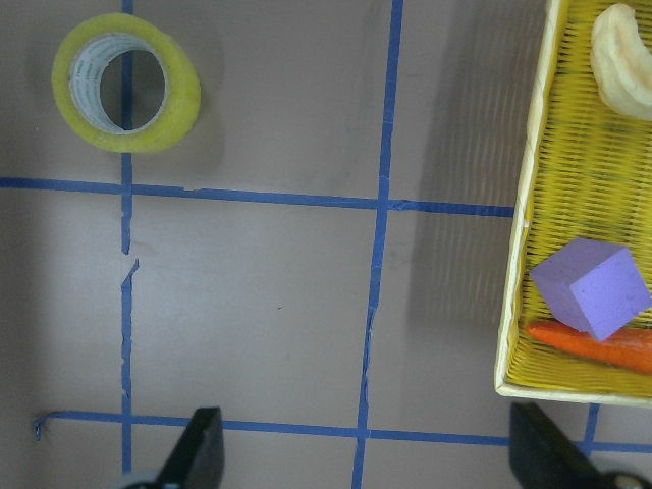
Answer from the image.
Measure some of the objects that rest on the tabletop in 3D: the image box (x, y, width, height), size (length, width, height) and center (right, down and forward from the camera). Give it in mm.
yellow tape roll: [52, 13, 149, 140]; [114, 107, 50]; [-169, -136, 415] mm

